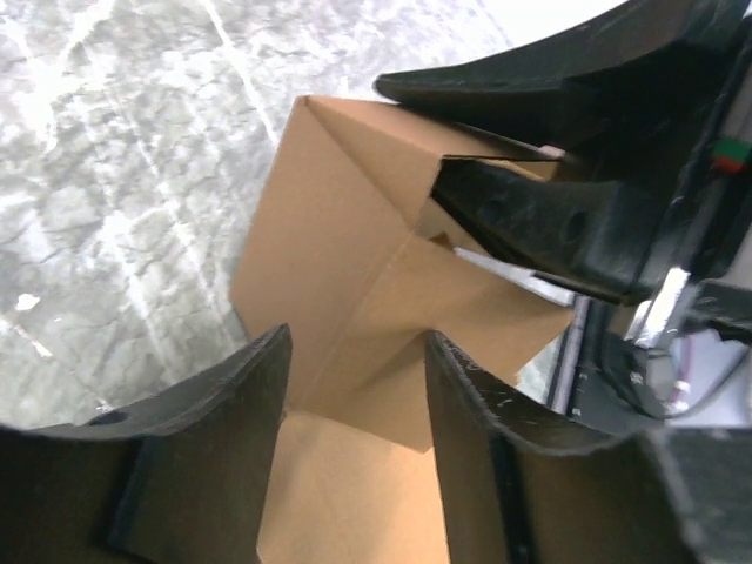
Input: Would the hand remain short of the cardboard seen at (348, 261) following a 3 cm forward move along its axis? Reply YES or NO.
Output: NO
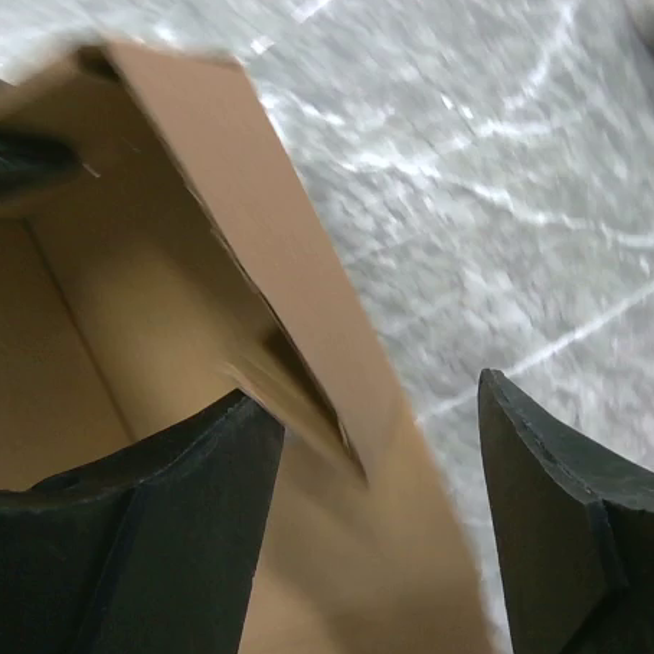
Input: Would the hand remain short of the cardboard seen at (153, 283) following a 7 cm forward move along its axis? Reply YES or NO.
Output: NO
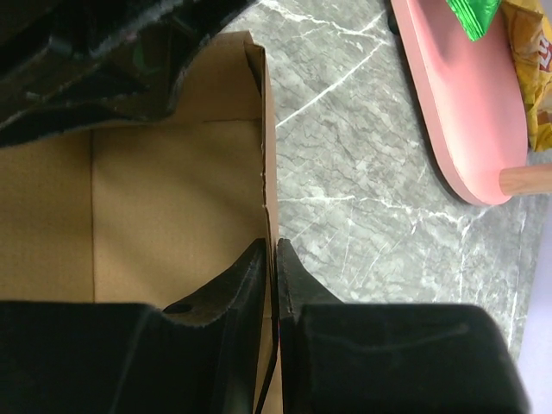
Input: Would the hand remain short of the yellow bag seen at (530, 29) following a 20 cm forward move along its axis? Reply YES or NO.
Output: YES
